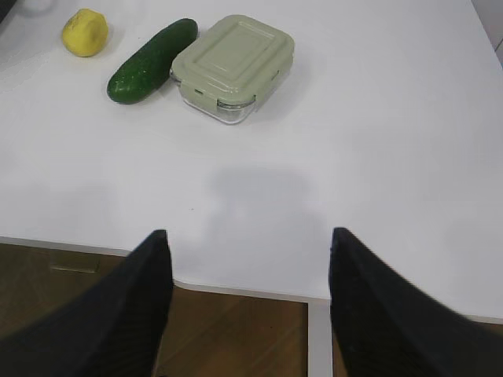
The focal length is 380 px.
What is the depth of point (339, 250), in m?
0.10
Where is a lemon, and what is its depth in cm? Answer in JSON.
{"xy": [84, 33], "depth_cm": 46.6}
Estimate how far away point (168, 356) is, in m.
1.03
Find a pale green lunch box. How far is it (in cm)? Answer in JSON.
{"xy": [229, 71], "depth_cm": 41.5}
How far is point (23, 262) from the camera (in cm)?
112.2
